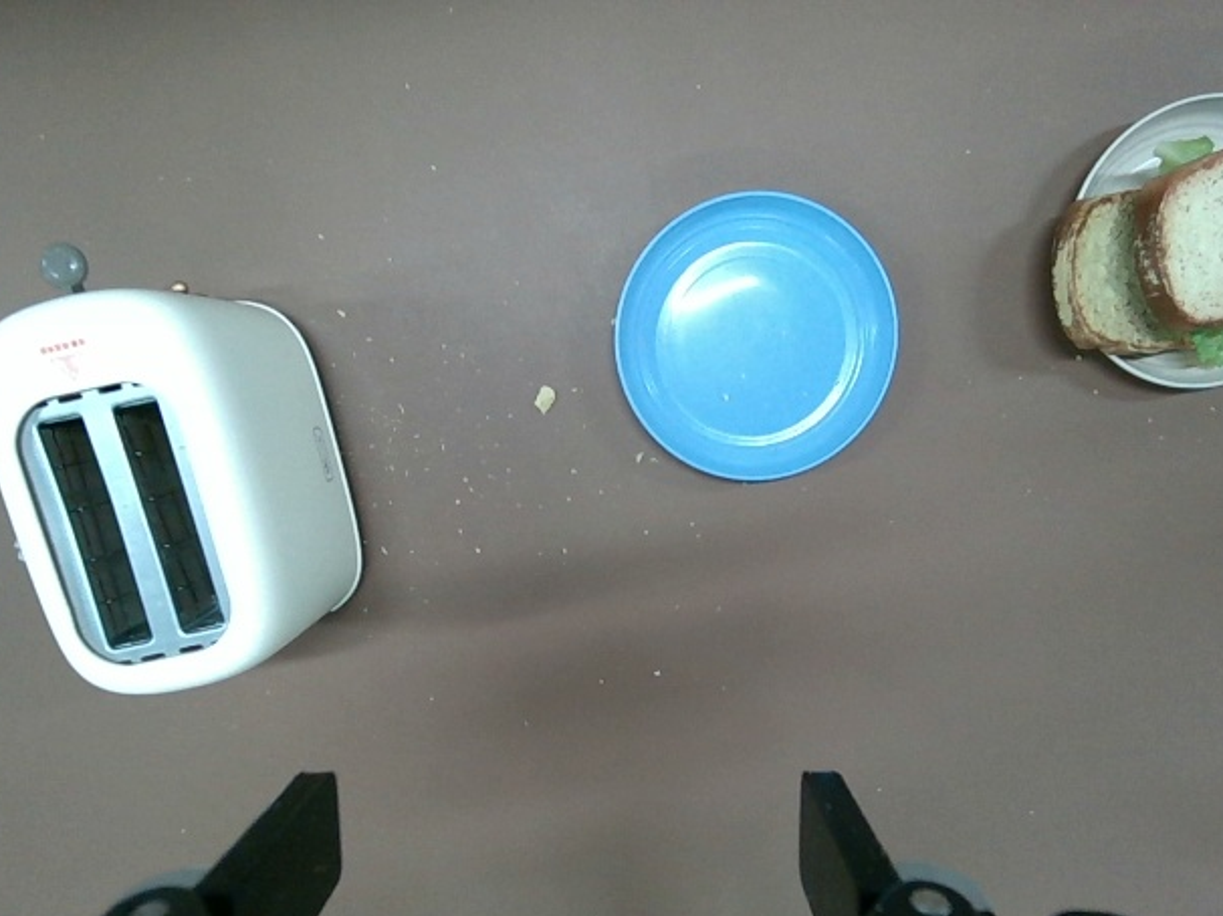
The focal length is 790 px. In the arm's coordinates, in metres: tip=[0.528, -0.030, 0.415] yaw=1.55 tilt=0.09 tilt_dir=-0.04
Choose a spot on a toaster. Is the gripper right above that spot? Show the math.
Toaster: pixel (160, 434)
Where the gripper would land: (608, 476)
Gap right in the picture ~ -0.244 m
Gap up in the picture ~ 0.052 m
Picture right, in the arm's axes = (cos(yaw), sin(yaw)) = (cos(1.55), sin(1.55)) = (0.021, 1.000)
Picture up, in the arm's axes = (-sin(yaw), cos(yaw)) = (-1.000, 0.021)
Move = gap right * picture right + gap up * picture up = -0.244 * (0.021, 1.000) + 0.052 * (-1.000, 0.021) = (-0.057, -0.243) m
Target = tip + move = (0.528, -0.030) + (-0.057, -0.243) = (0.471, -0.273) m
Distance to move = sqrt((-0.057)**2 + (-0.243)**2) = 0.250 m
Lined up (within 0.02 m)? 0.250 >= 0.02, so no
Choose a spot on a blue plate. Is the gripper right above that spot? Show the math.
Blue plate: pixel (757, 321)
Where the gripper would land: (608, 476)
Gap right in the picture ~ 0.110 m
Gap up in the picture ~ 0.109 m
Picture right, in the arm's axes = (cos(yaw), sin(yaw)) = (cos(1.55), sin(1.55)) = (0.021, 1.000)
Picture up, in the arm's axes = (-sin(yaw), cos(yaw)) = (-1.000, 0.021)
Move = gap right * picture right + gap up * picture up = 0.110 * (0.021, 1.000) + 0.109 * (-1.000, 0.021) = (-0.107, 0.112) m
Target = tip + move = (0.528, -0.030) + (-0.107, 0.112) = (0.421, 0.082) m
Distance to move = sqrt((-0.107)**2 + 0.112**2) = 0.155 m
Lined up (within 0.02 m)? 0.155 >= 0.02, so no
